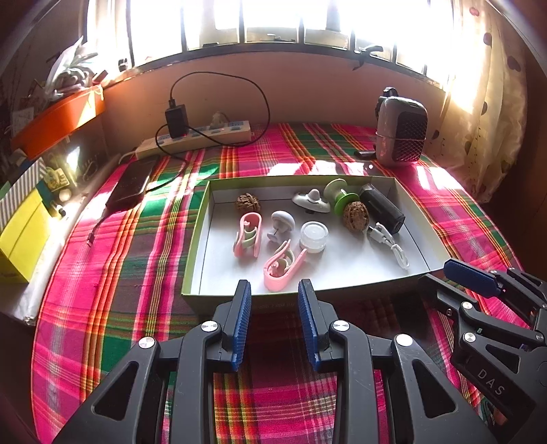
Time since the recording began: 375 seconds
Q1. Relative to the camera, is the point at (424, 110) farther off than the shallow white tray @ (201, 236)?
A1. Yes.

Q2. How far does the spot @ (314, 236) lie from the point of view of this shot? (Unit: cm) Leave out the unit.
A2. 19.5

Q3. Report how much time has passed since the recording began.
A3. 375 seconds

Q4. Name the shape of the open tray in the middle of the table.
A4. rectangular

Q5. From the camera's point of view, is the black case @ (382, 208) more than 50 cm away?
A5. No.

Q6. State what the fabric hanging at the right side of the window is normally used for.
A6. covering the window

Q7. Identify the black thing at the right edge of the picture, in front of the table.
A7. a robot arm

